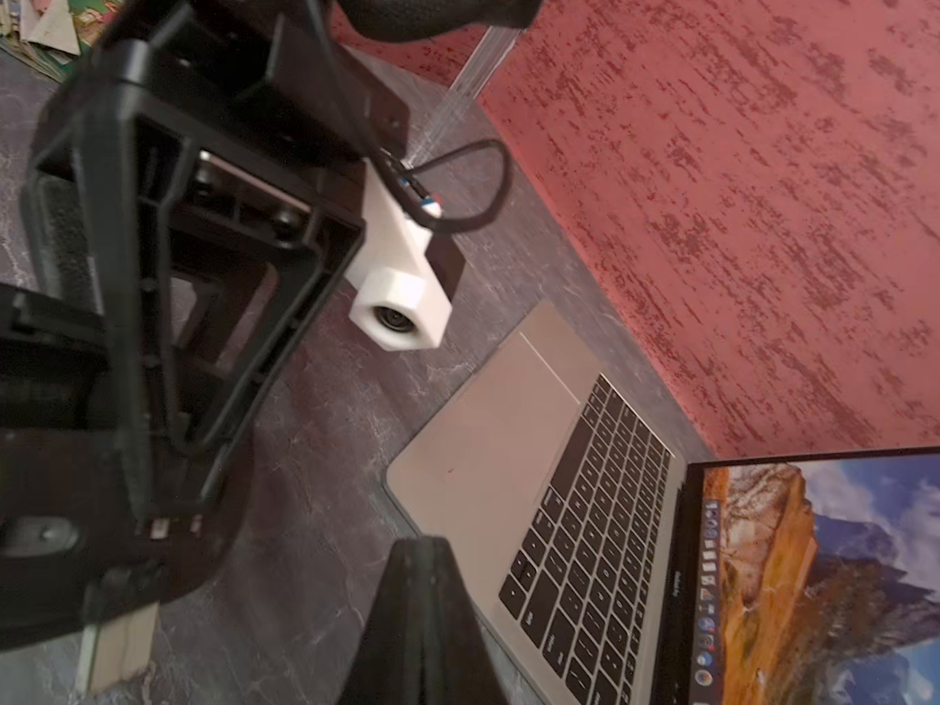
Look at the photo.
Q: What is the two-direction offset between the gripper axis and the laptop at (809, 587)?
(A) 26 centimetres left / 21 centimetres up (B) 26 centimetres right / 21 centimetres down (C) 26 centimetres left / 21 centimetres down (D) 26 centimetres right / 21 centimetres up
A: B
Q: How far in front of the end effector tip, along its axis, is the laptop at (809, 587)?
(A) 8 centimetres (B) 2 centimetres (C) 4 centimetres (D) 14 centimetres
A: D
